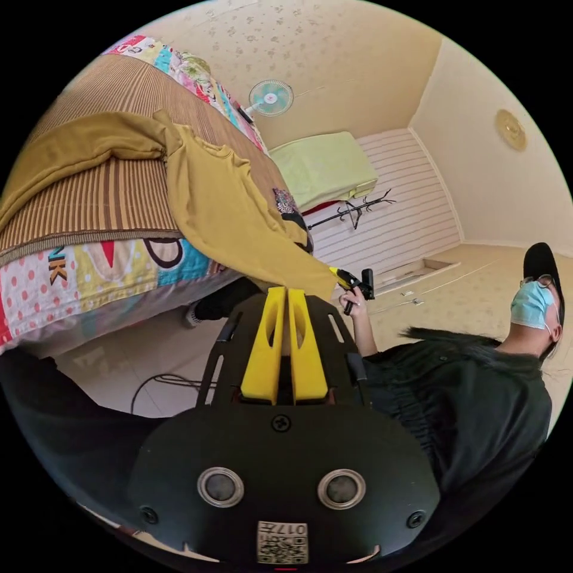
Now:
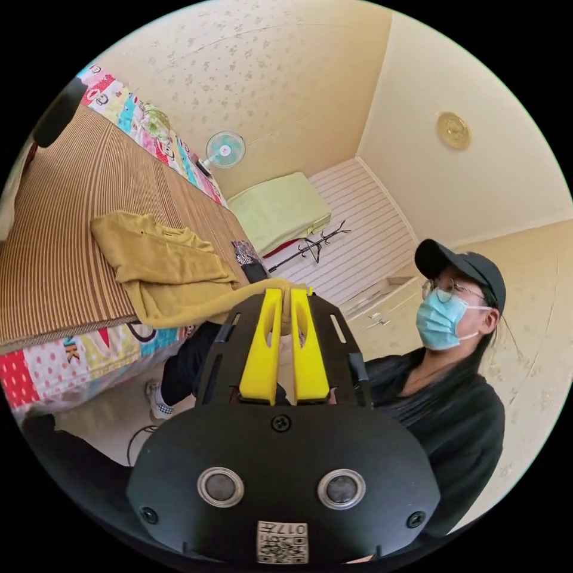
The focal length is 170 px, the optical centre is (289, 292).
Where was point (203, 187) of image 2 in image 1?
[245, 131]
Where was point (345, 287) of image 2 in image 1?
[379, 260]
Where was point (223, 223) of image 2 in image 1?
[265, 168]
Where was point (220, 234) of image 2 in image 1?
[262, 178]
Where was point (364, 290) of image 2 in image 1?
[398, 267]
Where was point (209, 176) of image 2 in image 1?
[252, 124]
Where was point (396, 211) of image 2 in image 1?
[443, 192]
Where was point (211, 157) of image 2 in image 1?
[255, 104]
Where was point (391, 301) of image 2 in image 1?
[426, 283]
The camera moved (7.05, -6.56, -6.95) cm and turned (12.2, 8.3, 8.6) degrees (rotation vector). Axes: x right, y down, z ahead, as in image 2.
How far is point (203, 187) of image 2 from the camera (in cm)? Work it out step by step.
Same point in image 1: (245, 131)
Lens distortion: too large to triangulate
Estimated depth ≈ 112.4 cm
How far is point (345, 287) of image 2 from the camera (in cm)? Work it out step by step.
Same point in image 1: (379, 260)
Lens distortion: too large to triangulate
Estimated depth ≈ 287.1 cm
